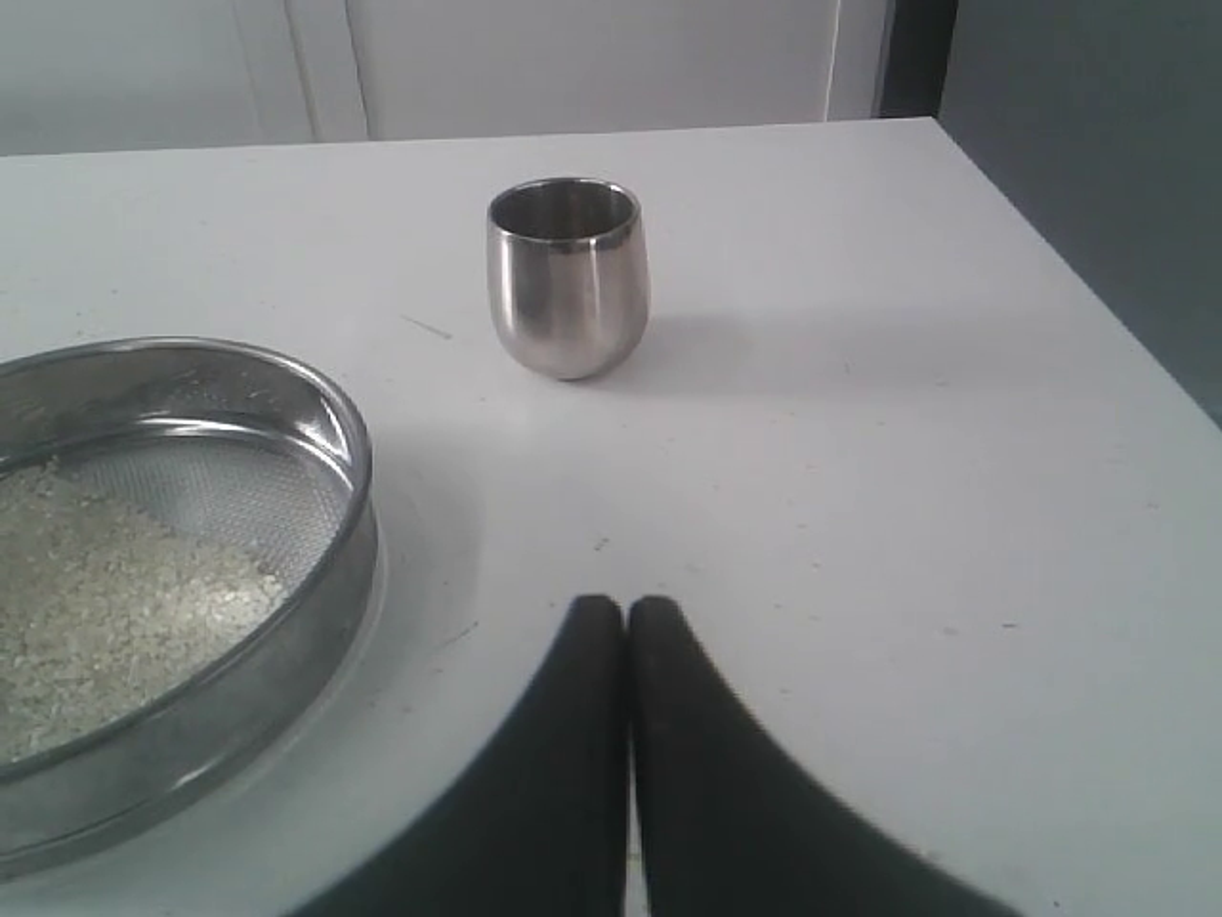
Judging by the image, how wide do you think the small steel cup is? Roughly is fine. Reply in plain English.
The width of the small steel cup is 7 centimetres.
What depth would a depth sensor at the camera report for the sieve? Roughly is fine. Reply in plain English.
The sieve appears at a camera distance of 40 centimetres.
